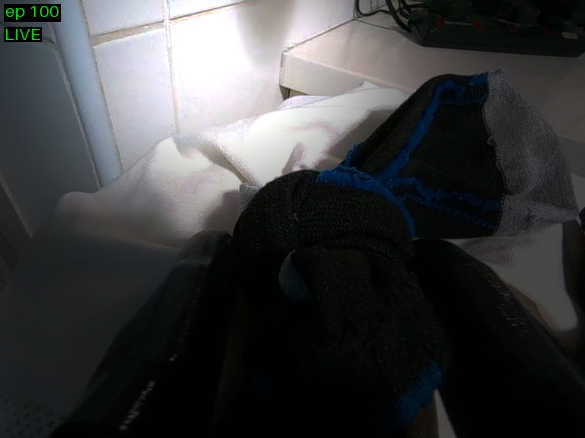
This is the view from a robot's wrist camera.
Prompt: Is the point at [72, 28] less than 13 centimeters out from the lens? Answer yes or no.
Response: no

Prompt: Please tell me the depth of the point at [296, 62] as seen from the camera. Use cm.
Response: approximately 35.7 centimeters

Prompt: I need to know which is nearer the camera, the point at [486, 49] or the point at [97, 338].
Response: the point at [97, 338]

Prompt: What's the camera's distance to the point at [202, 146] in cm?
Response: approximately 13.2 centimeters

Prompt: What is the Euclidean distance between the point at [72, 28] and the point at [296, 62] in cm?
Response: approximately 21.9 centimeters

